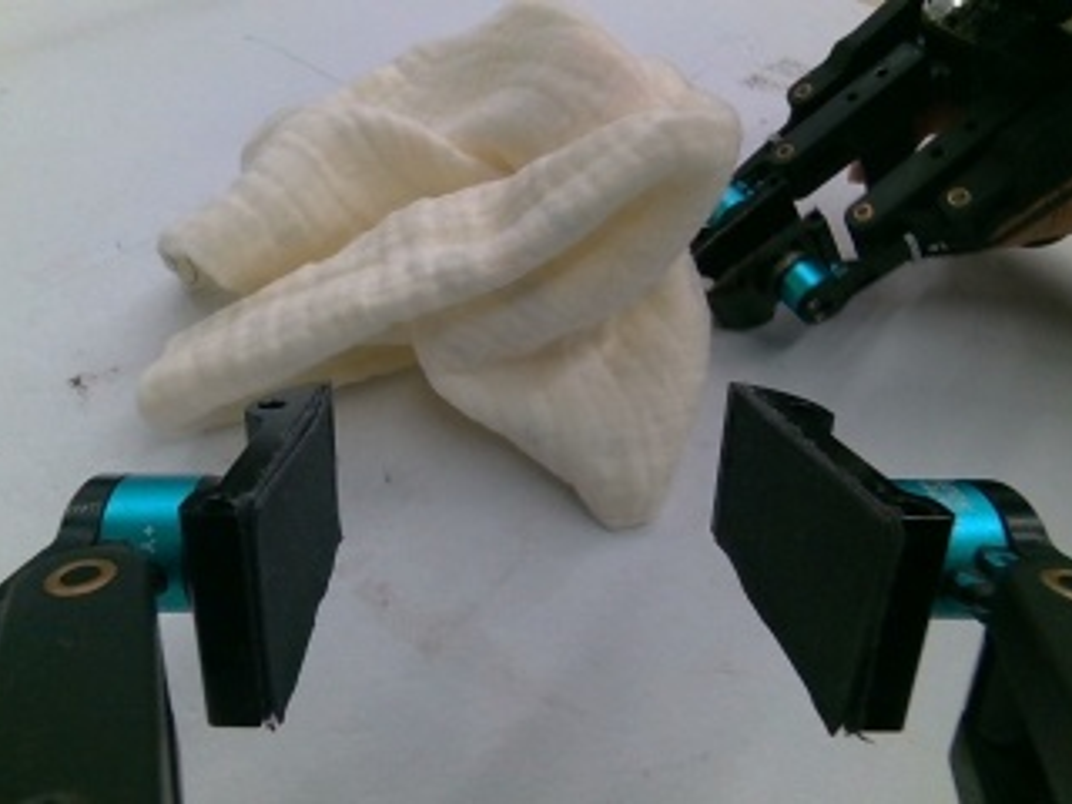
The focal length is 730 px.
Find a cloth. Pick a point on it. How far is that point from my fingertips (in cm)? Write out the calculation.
Where the fingertips would meet: pixel (521, 450), depth: about 11.4 cm
Cloth: pixel (487, 252), depth: about 15.9 cm
Forward = object depth - fingertip depth = 15.9 - 11.4 = 4.5 cm
Right of the fingertips: about -0.4 cm
Down from the fingertips: about -4.0 cm
Total distance = sqrt(forward^2 + right^2 + down^2) = sqrt(4.5^2 + (-0.4)^2 + (-4.0)^2) = 6.0 cm
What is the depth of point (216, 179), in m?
0.264
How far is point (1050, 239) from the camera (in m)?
0.239
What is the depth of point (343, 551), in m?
0.175
